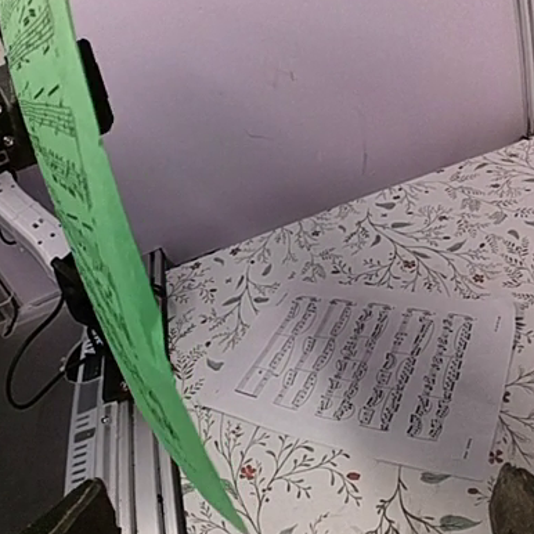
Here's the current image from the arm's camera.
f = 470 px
end effector advance needed to reach the white music sheet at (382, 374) - 296 millimeters
the white music sheet left/right of gripper - Right
